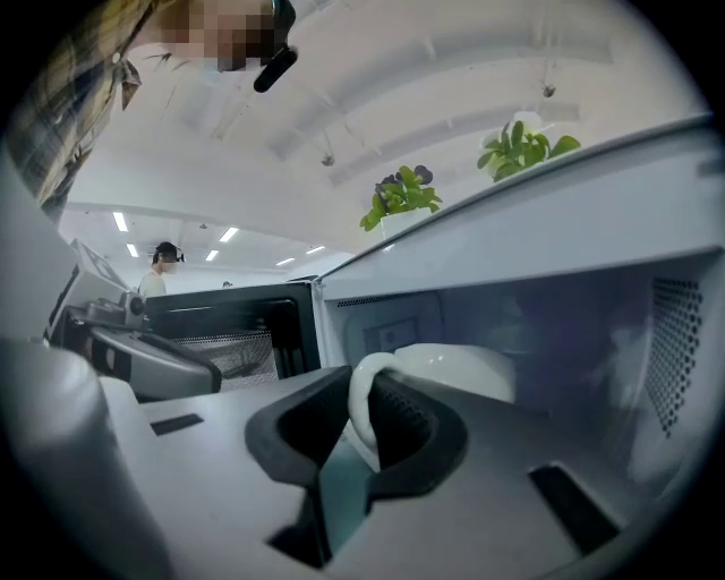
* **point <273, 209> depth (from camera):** 8.5 feet.
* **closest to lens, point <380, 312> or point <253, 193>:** Point <380, 312>.
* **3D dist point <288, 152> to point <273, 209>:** 3.5 feet.
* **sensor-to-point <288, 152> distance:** 7.9 feet.
